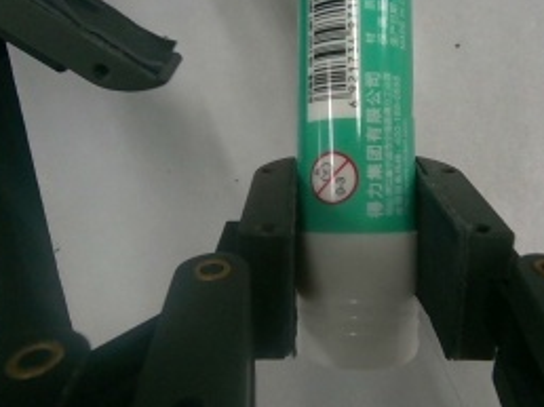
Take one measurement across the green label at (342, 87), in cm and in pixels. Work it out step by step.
Real size ≈ 1.9 cm
Opposite edges: (302, 87), (410, 87)
Apparent size = 410 - 302 = 108 px
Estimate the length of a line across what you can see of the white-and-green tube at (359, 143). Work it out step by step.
Real size ≈ 1.9 cm
Opposite edges: (300, 143), (412, 143)
Apparent size = 412 - 300 = 112 px
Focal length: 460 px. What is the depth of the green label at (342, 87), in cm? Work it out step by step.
Depth = focal length * real size / apparent size = 460 * 1.9 / 108 = 8.1 cm
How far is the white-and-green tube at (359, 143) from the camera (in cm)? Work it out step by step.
Depth = focal length * real size / apparent size = 460 * 1.9 / 112 = 7.8 cm
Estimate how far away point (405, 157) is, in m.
0.08
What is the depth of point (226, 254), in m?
0.07
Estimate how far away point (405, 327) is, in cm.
7.9
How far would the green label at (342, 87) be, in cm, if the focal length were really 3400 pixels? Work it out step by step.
Depth = focal length * real size / apparent size = 3400 * 1.9 / 108 = 59.8 cm
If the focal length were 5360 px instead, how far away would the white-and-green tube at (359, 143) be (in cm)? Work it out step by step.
Depth = focal length * real size / apparent size = 5360 * 1.9 / 112 = 90.9 cm
